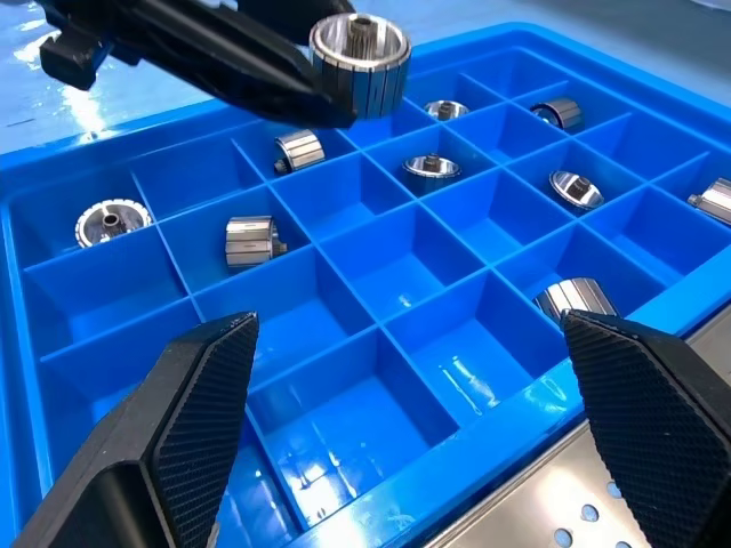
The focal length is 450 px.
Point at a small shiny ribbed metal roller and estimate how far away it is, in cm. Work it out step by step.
Position in the image: (361, 51)
Endpoints: (314, 66), (407, 66)
Span in pixels = 407 - 314 = 93 px
Real span ≈ 2.9 cm
Distance from the camera = focal length · real span / span in pixels = 450 · 2.9 / 93 = 14.0 cm
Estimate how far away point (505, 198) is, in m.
0.245
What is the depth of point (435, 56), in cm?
29.0
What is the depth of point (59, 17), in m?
0.125
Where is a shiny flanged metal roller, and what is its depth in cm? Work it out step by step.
Position in the image: (107, 219)
Endpoints: (76, 232), (143, 206)
Span in pixels = √((143 - 76)² + (232 - 206)²) = 72 px
Real span ≈ 3.1 cm
Distance from the camera = focal length · real span / span in pixels = 450 · 3.1 / 72 = 19.4 cm
